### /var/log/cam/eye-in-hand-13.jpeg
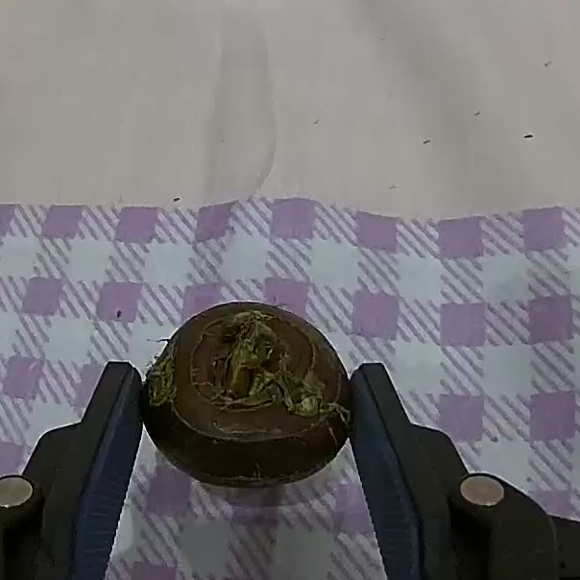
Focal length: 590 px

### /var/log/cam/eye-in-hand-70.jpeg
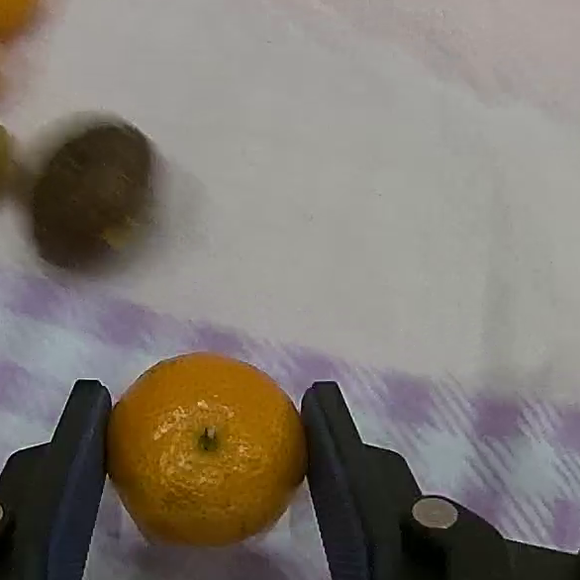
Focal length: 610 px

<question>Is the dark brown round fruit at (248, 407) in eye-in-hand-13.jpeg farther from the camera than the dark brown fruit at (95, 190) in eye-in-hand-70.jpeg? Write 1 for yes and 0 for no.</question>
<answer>0</answer>
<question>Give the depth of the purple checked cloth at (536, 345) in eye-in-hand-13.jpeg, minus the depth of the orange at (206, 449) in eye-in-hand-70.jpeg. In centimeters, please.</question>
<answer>4.5 cm</answer>
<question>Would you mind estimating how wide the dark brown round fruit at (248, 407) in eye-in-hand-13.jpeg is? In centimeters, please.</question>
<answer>3.8 cm</answer>
